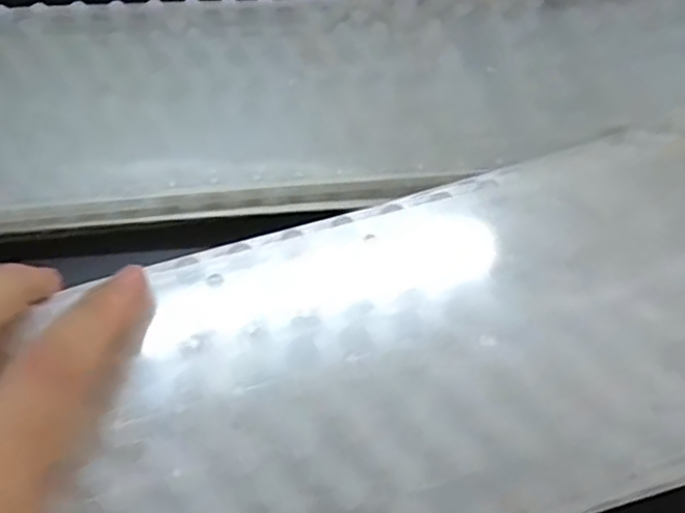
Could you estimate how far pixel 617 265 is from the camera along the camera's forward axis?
0.791 feet

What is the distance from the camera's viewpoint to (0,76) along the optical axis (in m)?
0.31

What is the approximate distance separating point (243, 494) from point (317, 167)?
0.16 metres

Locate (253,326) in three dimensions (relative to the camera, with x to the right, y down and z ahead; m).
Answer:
(-0.030, 0.023, 0.216)

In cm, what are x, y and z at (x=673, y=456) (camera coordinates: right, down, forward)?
(10.5, 6.4, 21.8)

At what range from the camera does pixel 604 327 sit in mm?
231

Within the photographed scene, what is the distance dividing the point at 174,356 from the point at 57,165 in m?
0.14

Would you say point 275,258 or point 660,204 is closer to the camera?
point 275,258

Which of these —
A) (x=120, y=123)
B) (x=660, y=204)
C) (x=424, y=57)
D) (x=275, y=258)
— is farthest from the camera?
(x=424, y=57)

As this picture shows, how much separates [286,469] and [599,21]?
28.9 cm

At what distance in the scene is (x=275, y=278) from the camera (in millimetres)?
224

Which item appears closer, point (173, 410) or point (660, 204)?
point (173, 410)

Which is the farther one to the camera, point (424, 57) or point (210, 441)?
point (424, 57)

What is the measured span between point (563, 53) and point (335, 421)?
9.46 inches

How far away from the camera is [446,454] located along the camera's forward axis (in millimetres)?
209

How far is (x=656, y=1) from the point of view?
1.180 ft

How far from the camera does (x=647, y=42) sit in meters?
0.35

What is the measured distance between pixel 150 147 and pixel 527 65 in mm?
194

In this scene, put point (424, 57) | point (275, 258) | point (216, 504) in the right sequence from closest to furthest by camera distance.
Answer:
point (216, 504) < point (275, 258) < point (424, 57)

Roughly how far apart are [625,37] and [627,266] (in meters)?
0.16

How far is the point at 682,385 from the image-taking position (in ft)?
0.75

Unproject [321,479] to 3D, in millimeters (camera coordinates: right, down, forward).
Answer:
(-7, 69, 203)

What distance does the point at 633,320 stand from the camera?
0.764 ft
